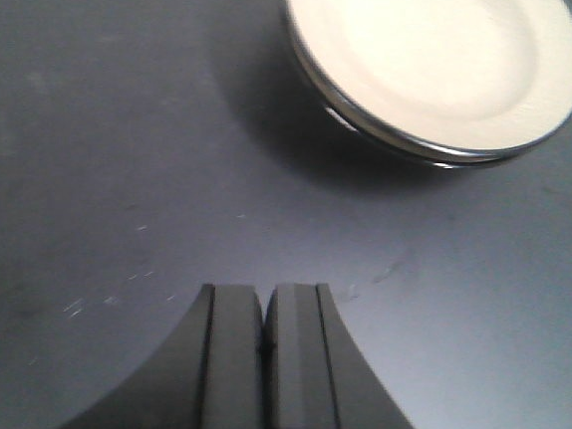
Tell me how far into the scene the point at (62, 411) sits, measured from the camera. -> roughly 0.269 metres
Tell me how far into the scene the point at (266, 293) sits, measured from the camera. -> roughly 0.316 metres
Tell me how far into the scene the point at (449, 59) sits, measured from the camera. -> roughly 0.372 metres
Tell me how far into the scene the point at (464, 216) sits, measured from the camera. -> roughly 0.376 metres
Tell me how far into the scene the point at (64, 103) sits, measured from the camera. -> roughly 0.341 metres
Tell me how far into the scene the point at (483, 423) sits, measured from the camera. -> roughly 0.319 metres
